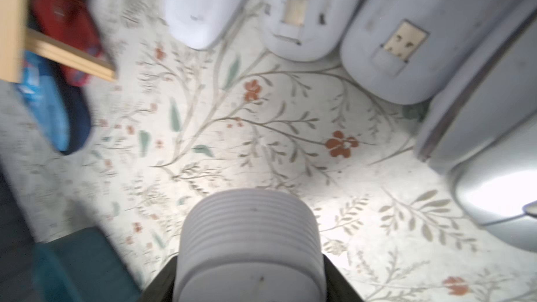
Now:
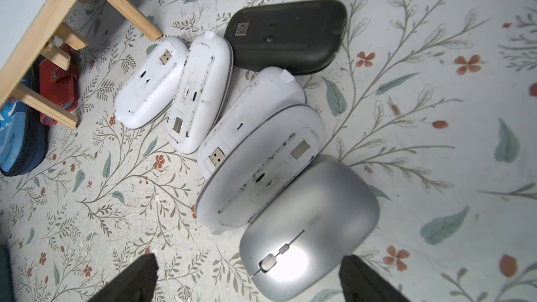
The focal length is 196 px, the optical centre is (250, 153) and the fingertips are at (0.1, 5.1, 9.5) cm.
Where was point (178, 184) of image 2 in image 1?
[294, 115]
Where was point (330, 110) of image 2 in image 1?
out of view
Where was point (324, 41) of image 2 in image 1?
out of view
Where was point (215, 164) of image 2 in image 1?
[400, 56]
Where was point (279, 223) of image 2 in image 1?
out of view
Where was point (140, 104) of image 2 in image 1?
out of view
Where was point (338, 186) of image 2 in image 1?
out of view
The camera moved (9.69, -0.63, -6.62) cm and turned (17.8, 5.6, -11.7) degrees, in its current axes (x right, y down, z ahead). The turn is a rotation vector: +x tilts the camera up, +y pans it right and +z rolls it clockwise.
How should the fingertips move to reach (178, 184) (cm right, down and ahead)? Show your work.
In image 1: (294, 115)
Lens distortion: small
Without the rotation = (294, 115) rotated by (-17.8, -5.6, 11.7) degrees = (275, 184)
Shift in x = 275 - 178 = 97 px
Pixels from centre = 275 - 250 = 25 px
Depth = (focal length * move right - pixels from centre * move ahead) / shift = (196 * 9.69 - 25 * (-6.62)) / 97 = (1899.24 - (-165.5)) / 97 = 2064.74 / 97 = 21.3 cm
Right of the camera ~ -7.8 cm
Down from the camera ~ 3.1 cm
From the fingertips = (right, down, depth) - fingertips = (-7.8, 3.1, 21.3) - (0.1, 5.1, 9.5) = (-7.9, -2.0, 11.8) cm
Between the fingers? no
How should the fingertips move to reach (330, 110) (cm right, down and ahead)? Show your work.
In image 1: out of view, so can't triangulate
Estimated depth ~ 16.6 cm
Right of the camera ~ 6.8 cm
Down from the camera ~ -3.4 cm
From the fingertips = (right, down, depth) - fingertips = (6.8, -3.4, 16.6) - (0.1, 5.1, 9.5) = (6.7, -8.5, 7.1) cm
Between the fingers? no
